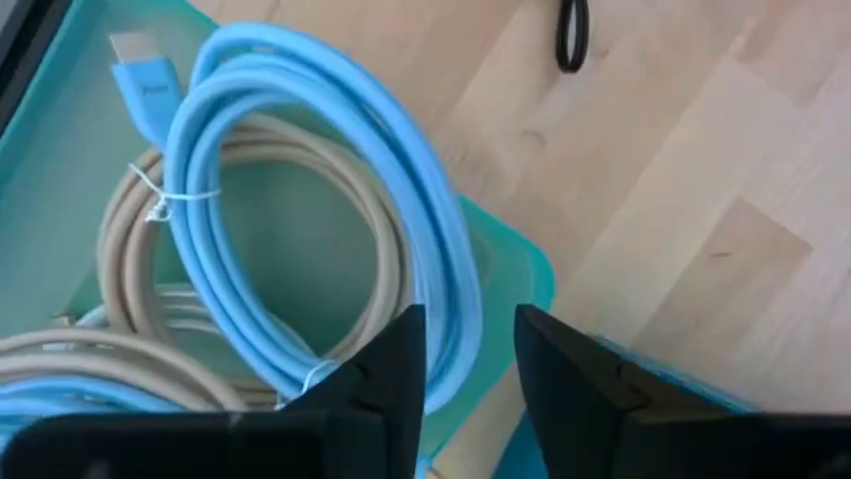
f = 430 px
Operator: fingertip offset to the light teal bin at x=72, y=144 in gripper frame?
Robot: 181mm to the left, 31mm up, 110mm forward
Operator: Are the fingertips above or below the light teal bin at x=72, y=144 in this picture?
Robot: below
